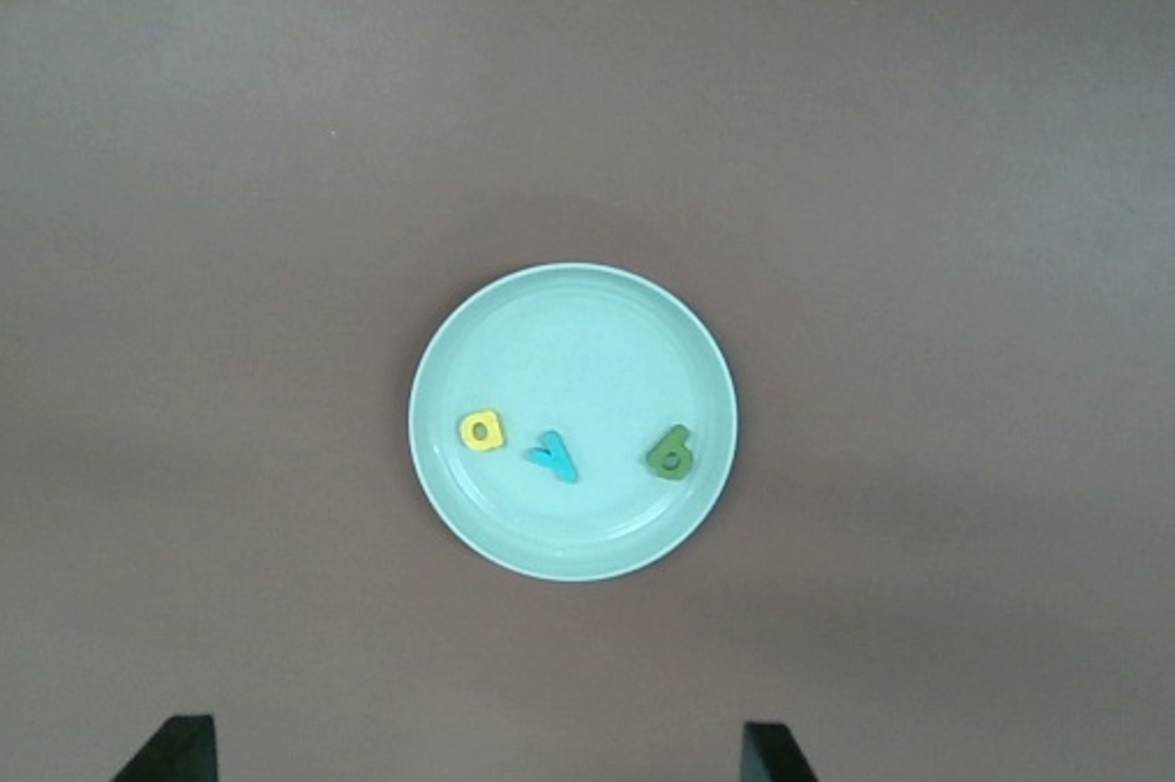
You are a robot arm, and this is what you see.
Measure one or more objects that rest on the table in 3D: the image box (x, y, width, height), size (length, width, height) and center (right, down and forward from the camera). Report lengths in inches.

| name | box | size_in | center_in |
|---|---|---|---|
| turquoise plate | [409, 263, 327, 318] | [7.6, 7.6, 0.7] | [-0.4, 0.8, 21.9] |

